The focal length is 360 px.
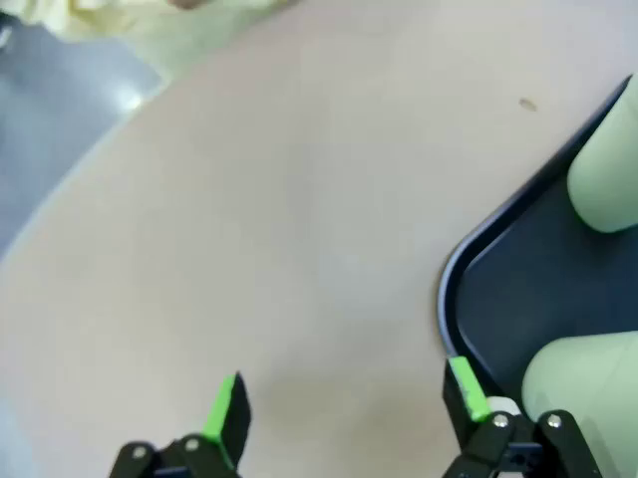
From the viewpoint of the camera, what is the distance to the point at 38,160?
1401 mm

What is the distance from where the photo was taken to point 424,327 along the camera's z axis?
0.752 feet

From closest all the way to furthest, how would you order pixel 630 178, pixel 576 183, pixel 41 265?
pixel 630 178, pixel 576 183, pixel 41 265

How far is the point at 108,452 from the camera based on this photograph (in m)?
0.255

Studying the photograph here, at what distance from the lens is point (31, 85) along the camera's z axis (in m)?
1.569

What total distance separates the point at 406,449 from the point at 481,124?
23.9 centimetres

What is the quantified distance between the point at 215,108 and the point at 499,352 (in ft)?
0.962

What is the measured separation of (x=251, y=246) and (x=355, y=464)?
0.569ft

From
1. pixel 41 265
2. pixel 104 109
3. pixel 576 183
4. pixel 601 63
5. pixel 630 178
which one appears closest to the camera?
pixel 630 178

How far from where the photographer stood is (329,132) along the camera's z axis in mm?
268

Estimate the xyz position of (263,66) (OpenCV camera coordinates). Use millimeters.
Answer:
(-48, -157, 293)

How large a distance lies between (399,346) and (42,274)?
353mm

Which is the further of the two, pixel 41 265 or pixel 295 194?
pixel 41 265

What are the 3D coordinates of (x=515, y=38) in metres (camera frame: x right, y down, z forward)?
(0.175, -0.183, 0.253)

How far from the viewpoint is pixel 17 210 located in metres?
1.382

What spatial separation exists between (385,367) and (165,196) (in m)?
0.218

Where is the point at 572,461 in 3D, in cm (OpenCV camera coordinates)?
(6.2, 5.3, 6.1)

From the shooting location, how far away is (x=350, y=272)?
245 mm

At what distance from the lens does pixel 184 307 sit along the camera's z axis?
0.867ft

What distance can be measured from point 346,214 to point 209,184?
0.369 ft

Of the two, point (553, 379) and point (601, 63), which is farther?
point (601, 63)

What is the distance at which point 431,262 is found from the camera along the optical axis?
0.775ft

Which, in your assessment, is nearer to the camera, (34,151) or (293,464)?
(293,464)
